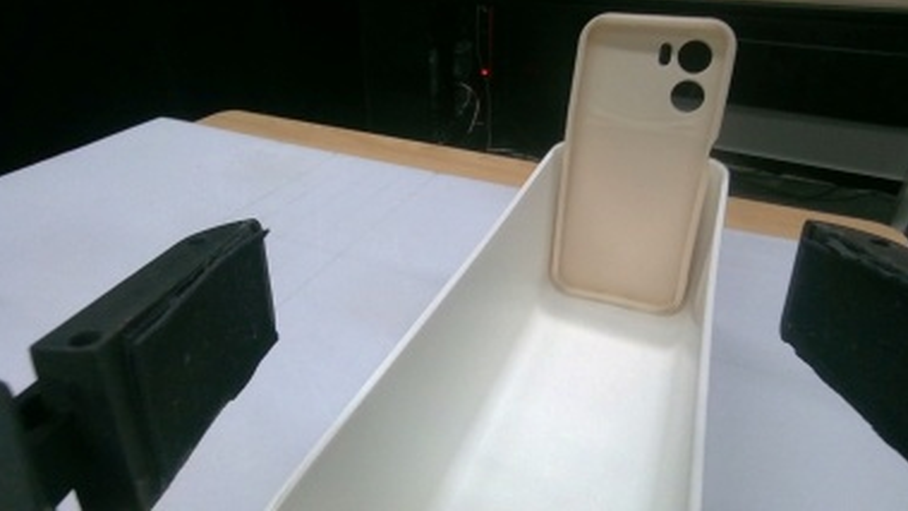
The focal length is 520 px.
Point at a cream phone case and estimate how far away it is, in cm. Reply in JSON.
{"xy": [640, 164], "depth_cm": 30.7}
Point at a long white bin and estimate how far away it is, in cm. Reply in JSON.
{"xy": [418, 356], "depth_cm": 18.4}
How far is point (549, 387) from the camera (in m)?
0.278
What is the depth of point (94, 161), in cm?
53.3
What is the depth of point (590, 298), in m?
0.337
